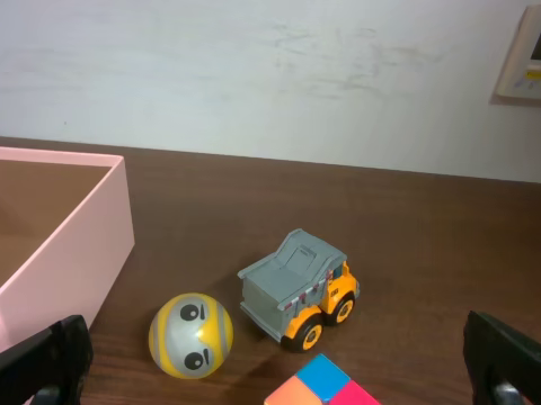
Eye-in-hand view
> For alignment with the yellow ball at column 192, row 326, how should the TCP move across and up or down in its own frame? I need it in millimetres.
49 millimetres to the left / 102 millimetres down.
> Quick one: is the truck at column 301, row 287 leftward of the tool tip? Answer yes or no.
No.
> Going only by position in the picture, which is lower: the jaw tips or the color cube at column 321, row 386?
The color cube at column 321, row 386.
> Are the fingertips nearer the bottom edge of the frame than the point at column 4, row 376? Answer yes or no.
No.
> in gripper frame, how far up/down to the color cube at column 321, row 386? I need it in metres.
0.116 metres down.
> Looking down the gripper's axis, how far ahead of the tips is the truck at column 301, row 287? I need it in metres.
0.142 metres.
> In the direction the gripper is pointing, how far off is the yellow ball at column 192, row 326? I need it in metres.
0.110 metres.
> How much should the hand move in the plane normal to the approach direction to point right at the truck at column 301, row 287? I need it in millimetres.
24 millimetres to the right / 94 millimetres down.
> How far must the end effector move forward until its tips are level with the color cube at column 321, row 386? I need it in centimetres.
7.7 centimetres.
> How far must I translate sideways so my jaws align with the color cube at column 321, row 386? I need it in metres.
0.031 metres to the right.
